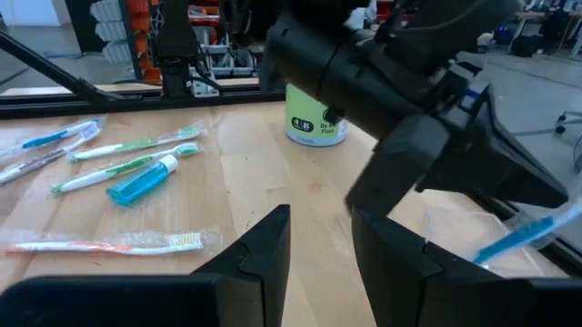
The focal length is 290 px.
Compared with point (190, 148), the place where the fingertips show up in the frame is lower.
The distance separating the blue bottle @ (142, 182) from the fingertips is 31.4 cm.
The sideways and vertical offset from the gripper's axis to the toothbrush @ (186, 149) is 16.8 cm left and 7.7 cm down.
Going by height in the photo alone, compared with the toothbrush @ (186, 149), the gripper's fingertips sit lower.
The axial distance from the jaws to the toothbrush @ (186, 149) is 32.1 cm.
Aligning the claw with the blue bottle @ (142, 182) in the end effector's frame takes 19.4 cm left and 9.0 cm down.
